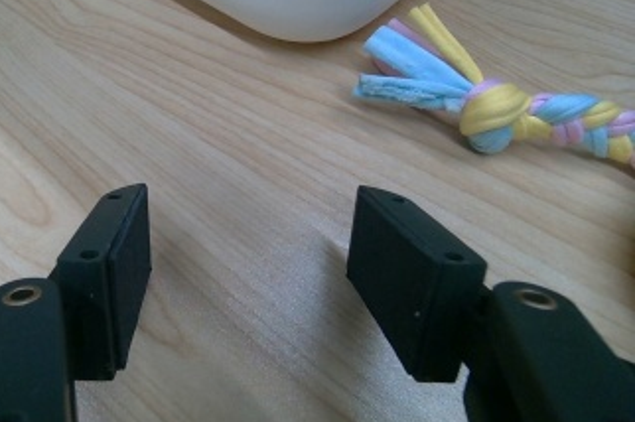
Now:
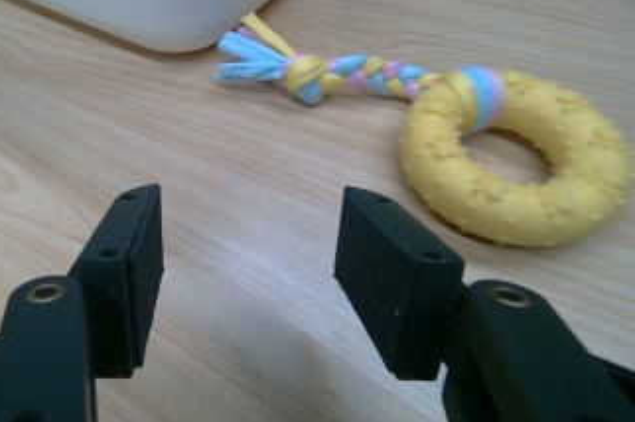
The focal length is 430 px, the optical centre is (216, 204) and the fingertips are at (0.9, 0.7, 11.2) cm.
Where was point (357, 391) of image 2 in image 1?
out of view
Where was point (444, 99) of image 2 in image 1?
out of view
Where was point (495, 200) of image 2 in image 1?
out of view
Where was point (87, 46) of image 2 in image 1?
[160, 9]
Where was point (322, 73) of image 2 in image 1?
[521, 115]
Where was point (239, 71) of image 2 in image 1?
[395, 91]
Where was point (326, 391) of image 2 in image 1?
out of view
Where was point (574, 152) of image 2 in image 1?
out of view
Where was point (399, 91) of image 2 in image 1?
[624, 156]
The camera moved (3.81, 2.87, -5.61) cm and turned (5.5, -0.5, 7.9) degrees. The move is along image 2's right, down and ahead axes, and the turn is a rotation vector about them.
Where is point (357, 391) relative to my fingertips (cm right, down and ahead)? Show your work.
In image 1: out of view, so can't triangulate
Depth by eye ≈ 12.0 cm
Right of the camera = (x - centre x) · depth / focal length = (357 - 216) · 12.0 / 430 = 3.9 cm
Down from the camera = (y - centre y) · depth / focal length = (391 - 204) · 12.0 / 430 = 5.2 cm
Offset = (right, down, depth) - fingertips = (3.9, 5.2, 12.0) - (0.9, 0.7, 11.2) = (3.0, 4.5, 0.8) cm
Between the fingers? no
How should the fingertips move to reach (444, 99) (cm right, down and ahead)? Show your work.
In image 1: out of view, so can't triangulate
Depth by eye ≈ 15.1 cm
Right of the camera = (x - centre x) · depth / focal length = (444 - 216) · 15.1 / 430 = 8.0 cm
Down from the camera = (y - centre y) · depth / focal length = (99 - 204) · 15.1 / 430 = -3.7 cm
Offset = (right, down, depth) - fingertips = (8.0, -3.7, 15.1) - (0.9, 0.7, 11.2) = (7.1, -4.4, 3.9) cm
Between the fingers? no
